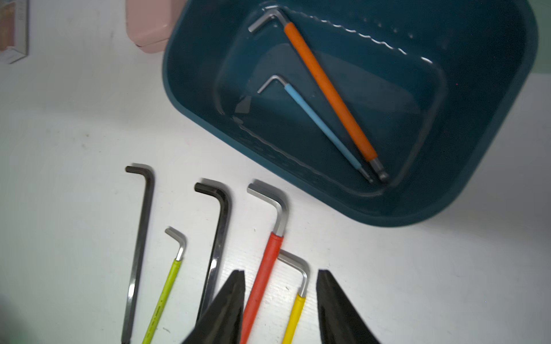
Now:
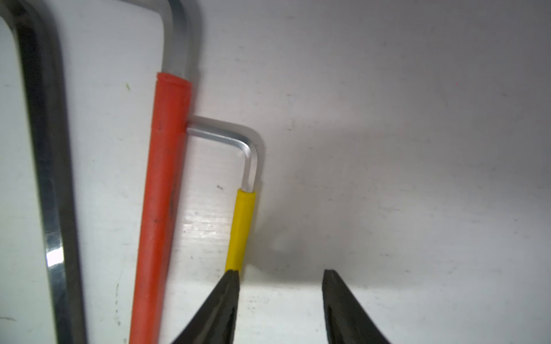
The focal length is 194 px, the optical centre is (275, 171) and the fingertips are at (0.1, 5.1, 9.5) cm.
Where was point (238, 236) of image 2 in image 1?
[293, 320]
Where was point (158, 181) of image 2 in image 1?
[261, 281]
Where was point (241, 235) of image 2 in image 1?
[294, 321]
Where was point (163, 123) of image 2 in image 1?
[268, 255]
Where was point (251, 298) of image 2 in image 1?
out of view
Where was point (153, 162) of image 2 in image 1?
[260, 272]
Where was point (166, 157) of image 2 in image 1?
[266, 271]
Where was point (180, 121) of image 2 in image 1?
[275, 254]
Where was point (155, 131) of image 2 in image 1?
[264, 258]
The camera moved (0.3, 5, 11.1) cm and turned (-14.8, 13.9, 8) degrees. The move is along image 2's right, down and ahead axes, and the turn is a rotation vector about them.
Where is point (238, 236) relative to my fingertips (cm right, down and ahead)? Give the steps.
Same point in image 1: (293, 320)
Lens distortion: small
With the camera's turn undone = (293, 320) rotated by (14.8, -13.9, -8) degrees = (261, 252)
Disparity in x = 261 - 238 = 23 px
Pixels from centre = 261 - 275 = -14 px
Depth = (focal length × move right - pixels from centre × move ahead) / disparity = (194 × 0.3 - (-14) × 11.1) / 23 = (58.2 - (-155.4)) / 23 = 213.6 / 23 = 9.3 cm
Right of the camera ≈ -1.8 cm
Down from the camera ≈ 2.9 cm
From the fingertips = (right, down, depth) - fingertips = (-1.8, 2.9, 9.3) - (0.1, 5.1, 9.5) = (-1.9, -2.2, -0.2) cm
Between the fingers? no
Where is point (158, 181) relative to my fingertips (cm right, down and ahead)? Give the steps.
Same point in image 1: (261, 281)
Lens distortion: small
With the camera's turn undone = (261, 281) rotated by (14.8, -13.9, -8) degrees = (227, 229)
Disparity in x = 227 - 158 = 69 px
Pixels from centre = 227 - 275 = -48 px
Depth = (focal length × move right - pixels from centre × move ahead) / disparity = (194 × 0.3 - (-48) × 11.1) / 69 = (58.2 - (-532.8)) / 69 = 591 / 69 = 8.6 cm
Right of the camera = (x - centre x) × depth / focal length = (158 - 275) × 8.6 / 194 = -5.2 cm
Down from the camera = (y - centre y) × depth / focal length = (181 - 171) × 8.6 / 194 = 0.4 cm
From the fingertips = (right, down, depth) - fingertips = (-5.2, 0.4, 8.6) - (0.1, 5.1, 9.5) = (-5.3, -4.7, -0.9) cm
Between the fingers? no
